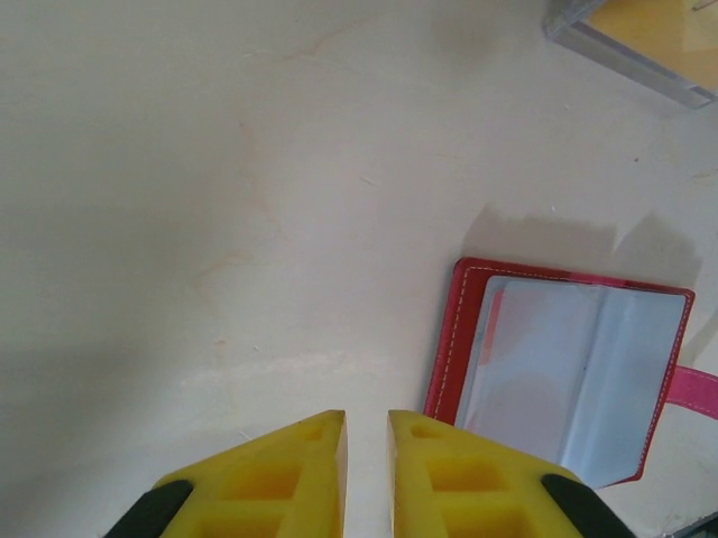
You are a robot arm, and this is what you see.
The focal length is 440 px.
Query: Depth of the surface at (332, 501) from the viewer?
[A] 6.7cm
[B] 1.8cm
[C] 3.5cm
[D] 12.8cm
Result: [A] 6.7cm
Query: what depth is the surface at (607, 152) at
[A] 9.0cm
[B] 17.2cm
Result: [B] 17.2cm
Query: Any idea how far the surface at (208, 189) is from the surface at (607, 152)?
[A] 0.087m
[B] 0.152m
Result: [B] 0.152m
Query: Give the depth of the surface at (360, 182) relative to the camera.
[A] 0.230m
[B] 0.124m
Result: [B] 0.124m
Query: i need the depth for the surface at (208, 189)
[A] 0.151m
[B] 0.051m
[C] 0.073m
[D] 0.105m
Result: [D] 0.105m
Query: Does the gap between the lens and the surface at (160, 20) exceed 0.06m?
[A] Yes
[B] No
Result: [A] Yes
